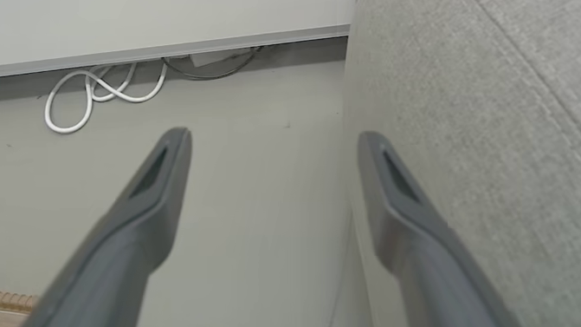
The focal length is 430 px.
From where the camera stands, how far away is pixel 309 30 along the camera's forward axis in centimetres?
64.4

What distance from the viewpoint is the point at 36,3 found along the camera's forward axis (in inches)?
22.41

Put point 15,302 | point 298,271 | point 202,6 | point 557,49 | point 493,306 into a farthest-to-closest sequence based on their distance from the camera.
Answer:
1. point 202,6
2. point 298,271
3. point 15,302
4. point 557,49
5. point 493,306

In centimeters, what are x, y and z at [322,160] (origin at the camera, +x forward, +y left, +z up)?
(57.2, -4.1, 0.4)

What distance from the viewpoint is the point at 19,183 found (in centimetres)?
57.9

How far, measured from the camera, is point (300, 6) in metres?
0.613

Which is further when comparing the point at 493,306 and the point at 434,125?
the point at 434,125

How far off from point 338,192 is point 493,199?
396 mm

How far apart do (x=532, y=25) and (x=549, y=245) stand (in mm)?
83

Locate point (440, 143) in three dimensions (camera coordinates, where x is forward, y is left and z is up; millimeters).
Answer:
(171, -59, 8)

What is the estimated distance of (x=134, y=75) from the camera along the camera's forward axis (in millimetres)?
718

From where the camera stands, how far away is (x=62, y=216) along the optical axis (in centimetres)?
53.9

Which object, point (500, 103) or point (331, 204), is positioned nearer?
point (500, 103)

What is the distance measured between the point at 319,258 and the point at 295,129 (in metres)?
0.204

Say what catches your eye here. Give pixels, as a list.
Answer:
- coiled white cable (86,98)

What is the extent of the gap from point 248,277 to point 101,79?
1.510 feet

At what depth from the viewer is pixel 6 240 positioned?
0.519 m

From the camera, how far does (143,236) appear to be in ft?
0.259
